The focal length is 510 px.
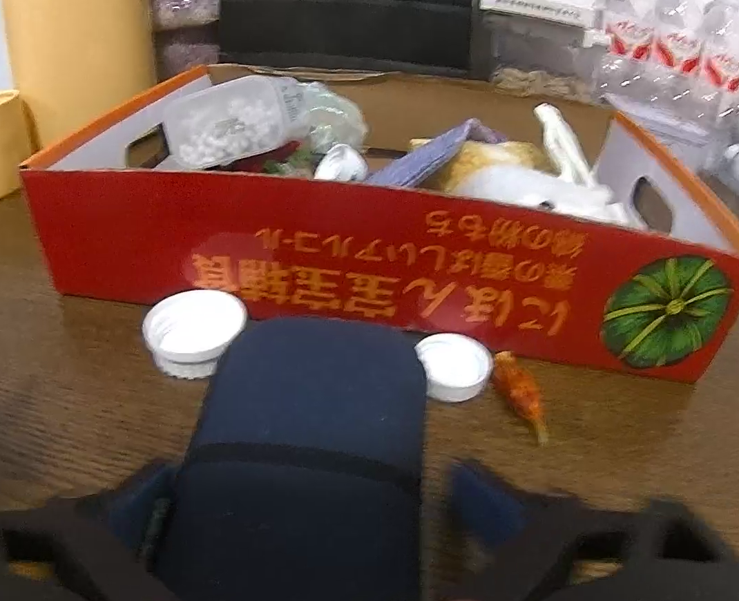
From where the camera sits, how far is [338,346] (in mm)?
165

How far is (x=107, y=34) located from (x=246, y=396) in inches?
14.72

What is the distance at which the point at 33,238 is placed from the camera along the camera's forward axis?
0.278m

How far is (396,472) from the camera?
0.400 feet

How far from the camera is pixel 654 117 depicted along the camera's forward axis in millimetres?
410

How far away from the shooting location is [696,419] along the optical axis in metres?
0.191

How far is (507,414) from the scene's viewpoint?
18.8 centimetres

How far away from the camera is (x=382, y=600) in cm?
9.7

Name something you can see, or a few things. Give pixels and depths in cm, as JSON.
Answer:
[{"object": "smaller cap", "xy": [457, 365], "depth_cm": 19.4}, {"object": "orange wrapper", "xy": [523, 393], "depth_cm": 18.4}, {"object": "box", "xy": [388, 272], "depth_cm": 19.6}, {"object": "case", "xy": [312, 431], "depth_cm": 12.8}]

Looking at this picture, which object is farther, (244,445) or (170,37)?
(170,37)

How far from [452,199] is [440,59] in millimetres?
333

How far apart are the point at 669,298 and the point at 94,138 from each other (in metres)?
0.285

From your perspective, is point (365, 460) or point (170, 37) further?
point (170, 37)

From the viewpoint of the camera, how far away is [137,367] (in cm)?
19.3

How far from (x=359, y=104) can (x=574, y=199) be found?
0.729 feet

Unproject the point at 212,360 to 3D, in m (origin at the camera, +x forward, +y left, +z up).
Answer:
(0.188, 0.059, -0.022)

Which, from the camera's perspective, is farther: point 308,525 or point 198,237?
point 198,237

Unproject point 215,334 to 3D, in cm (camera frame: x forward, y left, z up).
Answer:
(19.1, 5.9, -1.3)
